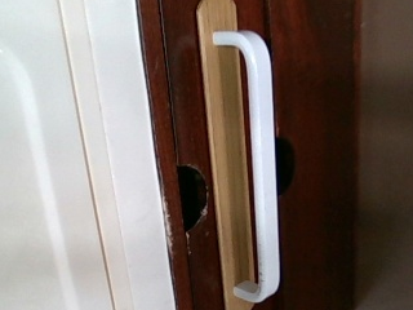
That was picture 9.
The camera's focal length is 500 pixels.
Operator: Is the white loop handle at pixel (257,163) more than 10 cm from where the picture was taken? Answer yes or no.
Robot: yes
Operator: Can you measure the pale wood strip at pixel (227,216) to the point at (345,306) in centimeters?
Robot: 19.4
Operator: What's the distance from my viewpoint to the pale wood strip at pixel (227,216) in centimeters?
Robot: 31.6
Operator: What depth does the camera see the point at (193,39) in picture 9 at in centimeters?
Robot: 28.3
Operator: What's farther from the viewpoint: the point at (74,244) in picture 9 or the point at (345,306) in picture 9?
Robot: point at (345,306) in picture 9
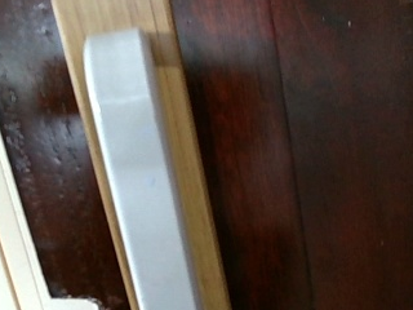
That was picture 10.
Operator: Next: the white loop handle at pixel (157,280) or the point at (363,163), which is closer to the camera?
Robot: white loop handle at pixel (157,280)
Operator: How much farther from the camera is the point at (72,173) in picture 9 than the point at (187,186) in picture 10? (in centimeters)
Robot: 11.6
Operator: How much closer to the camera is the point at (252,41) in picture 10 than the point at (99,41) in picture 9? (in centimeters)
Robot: 8.9
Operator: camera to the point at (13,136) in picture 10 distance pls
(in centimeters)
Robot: 15.2
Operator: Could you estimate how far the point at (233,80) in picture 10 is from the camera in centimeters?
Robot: 15.6
